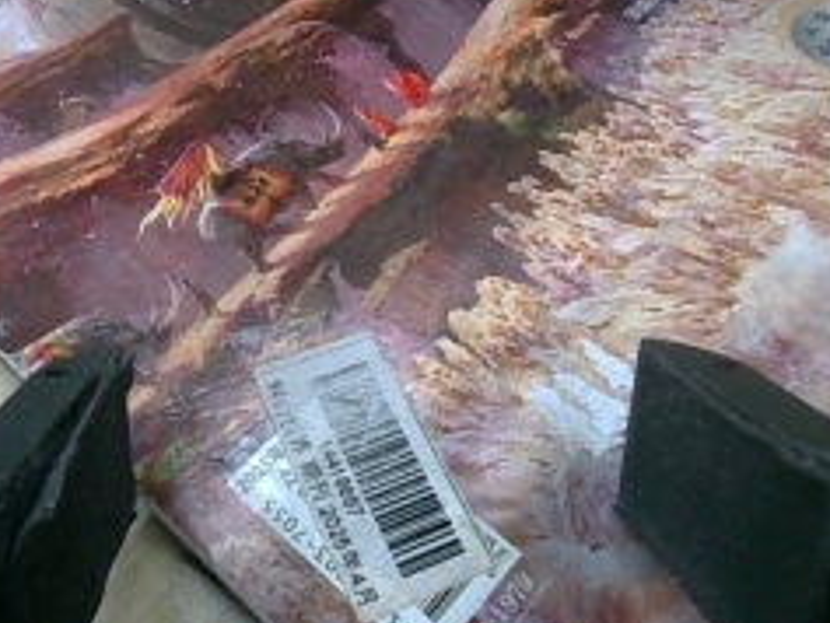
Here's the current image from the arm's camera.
Which one is less deep in the scene, the barcode sticker at pixel [397, 533] or the magazine?
barcode sticker
How much is the width of the barcode sticker at pixel [397, 533] (cm)?
1.9
The barcode sticker at pixel [397, 533] length (cm)?
3.9
